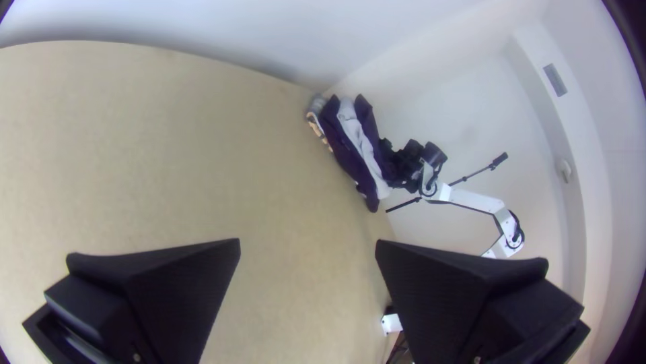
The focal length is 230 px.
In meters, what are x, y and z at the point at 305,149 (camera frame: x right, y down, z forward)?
(-0.003, -0.082, 0.507)

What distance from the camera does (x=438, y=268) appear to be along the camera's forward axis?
0.06 meters

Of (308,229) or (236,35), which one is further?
(236,35)

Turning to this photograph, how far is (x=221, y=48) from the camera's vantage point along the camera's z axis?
559mm

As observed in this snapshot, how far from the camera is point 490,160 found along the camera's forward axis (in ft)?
4.61

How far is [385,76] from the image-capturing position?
3.573 feet

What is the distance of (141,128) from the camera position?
0.758 ft

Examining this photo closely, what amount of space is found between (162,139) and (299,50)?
0.65 metres

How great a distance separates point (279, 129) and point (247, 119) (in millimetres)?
81

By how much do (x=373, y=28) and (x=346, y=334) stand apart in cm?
96.2

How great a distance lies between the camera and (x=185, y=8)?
1.199 ft

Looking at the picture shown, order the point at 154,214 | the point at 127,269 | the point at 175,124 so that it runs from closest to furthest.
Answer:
the point at 127,269, the point at 154,214, the point at 175,124

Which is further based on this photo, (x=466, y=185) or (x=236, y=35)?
(x=466, y=185)

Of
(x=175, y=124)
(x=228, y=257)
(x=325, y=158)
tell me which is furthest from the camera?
(x=325, y=158)

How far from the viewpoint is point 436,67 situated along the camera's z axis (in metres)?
1.19

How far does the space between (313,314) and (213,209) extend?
224 mm

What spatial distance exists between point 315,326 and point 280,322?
0.237 feet

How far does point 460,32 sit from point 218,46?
3.918ft

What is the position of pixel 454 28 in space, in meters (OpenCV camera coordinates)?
(0.752, -0.802, 0.793)

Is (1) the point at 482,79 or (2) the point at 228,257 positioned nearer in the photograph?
(2) the point at 228,257

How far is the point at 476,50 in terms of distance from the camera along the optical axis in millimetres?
1049

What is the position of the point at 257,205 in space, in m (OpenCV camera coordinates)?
(-0.073, 0.029, 0.339)

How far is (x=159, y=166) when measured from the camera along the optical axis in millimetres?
238
